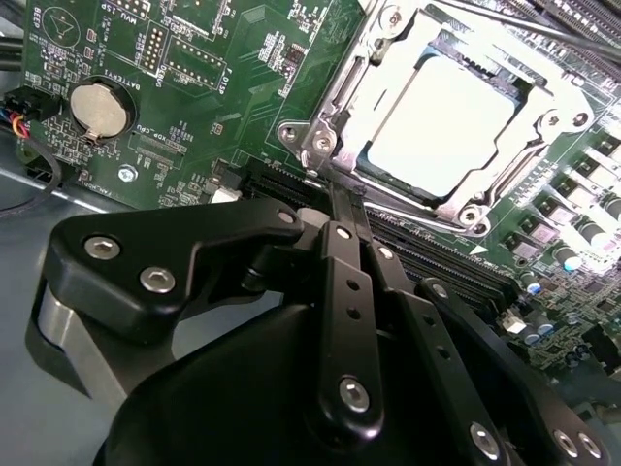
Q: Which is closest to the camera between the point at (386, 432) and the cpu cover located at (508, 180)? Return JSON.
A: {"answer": "point at (386, 432)"}
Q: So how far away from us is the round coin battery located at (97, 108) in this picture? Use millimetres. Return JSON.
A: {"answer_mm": 138}
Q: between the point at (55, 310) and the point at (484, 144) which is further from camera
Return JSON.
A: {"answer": "point at (484, 144)"}
